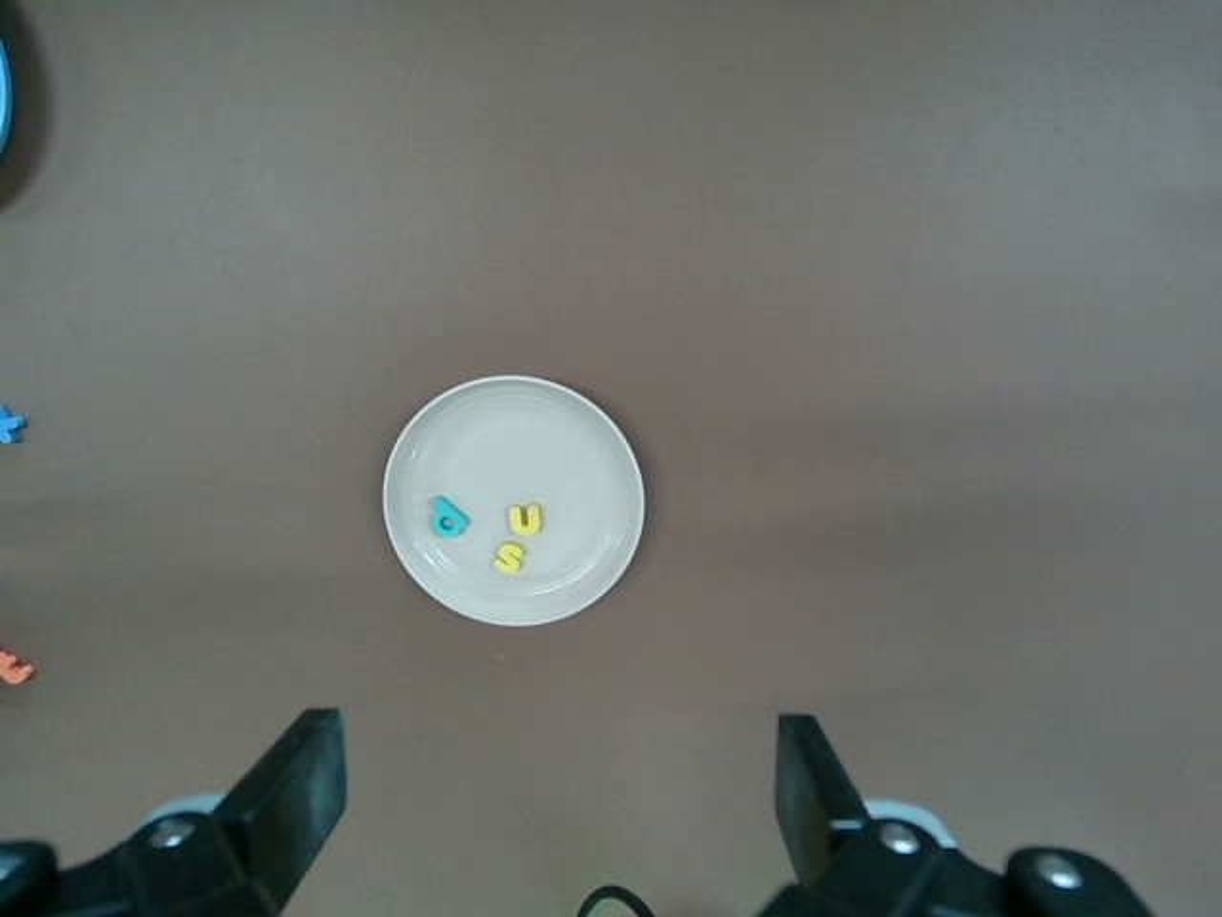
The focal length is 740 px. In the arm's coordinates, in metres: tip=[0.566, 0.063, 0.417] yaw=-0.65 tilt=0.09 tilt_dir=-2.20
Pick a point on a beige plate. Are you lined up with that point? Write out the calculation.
Beige plate: at (573, 461)
Going straight down, the gripper lands at: (594, 432)
Error right in the picture ~ -0.017 m
Error up in the picture ~ -0.024 m
Picture right, in the arm's axes = (cos(yaw), sin(yaw)) = (cos(-0.65), sin(-0.65)) = (0.796, -0.605)
Picture up, in the arm's axes = (-sin(yaw), cos(yaw)) = (0.605, 0.796)
Move = error right * picture right + error up * picture up = -0.017 * (0.796, -0.605) + (-0.024) * (0.605, 0.796) = (-0.028, -0.009) m
New position = tip + move = (0.566, 0.063) + (-0.028, -0.009) = (0.538, 0.054) m
Distance to move = sqrt((-0.028)**2 + (-0.009)**2) = 0.029 m
Lined up (within 0.02 m)? 0.029 >= 0.02, so no
